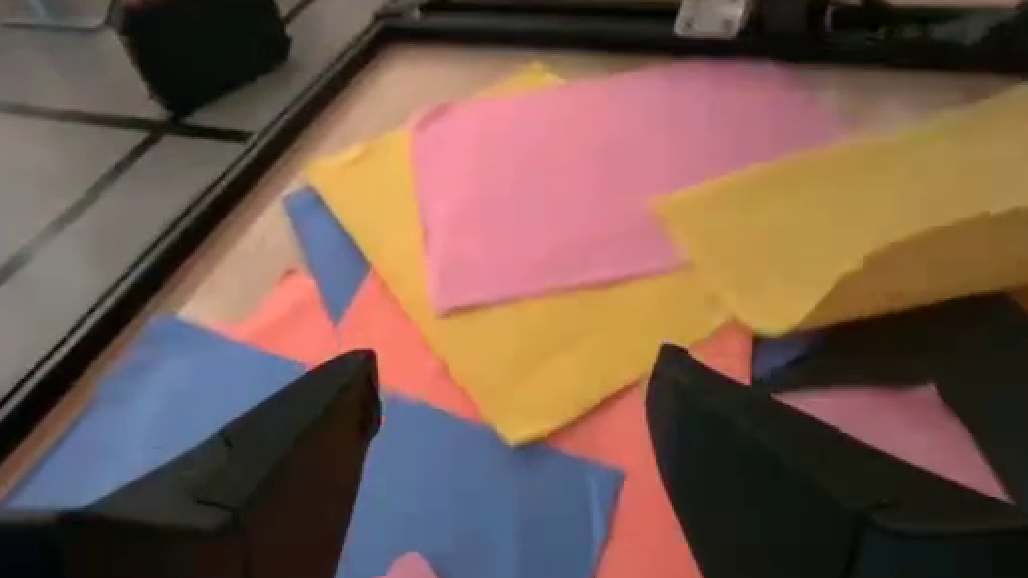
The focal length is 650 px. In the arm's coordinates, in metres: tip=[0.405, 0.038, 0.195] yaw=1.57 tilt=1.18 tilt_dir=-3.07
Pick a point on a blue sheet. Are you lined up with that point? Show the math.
Blue sheet: pixel (470, 505)
Spot straight below the gripper: below the picture
Error right in the picture: about -0.036 m
Error up in the picture: about 0.084 m
Picture right, in the arm's axes = (cos(yaw), sin(yaw)) = (cos(1.57), sin(1.57)) = (0.001, 1.000)
Picture up, in the arm's axes = (-sin(yaw), cos(yaw)) = (-1.000, 0.001)
Move = error right * picture right + error up * picture up = -0.036 * (0.001, 1.000) + 0.084 * (-1.000, 0.001) = (-0.084, -0.036) m
Goal = tip + move = (0.405, 0.038) + (-0.084, -0.036) = (0.321, 0.002) m
Length of the move = sqrt((-0.084)^2 + (-0.036)^2) = 0.091 m
Lined up (within 0.02 m)? 0.091 >= 0.02, so no
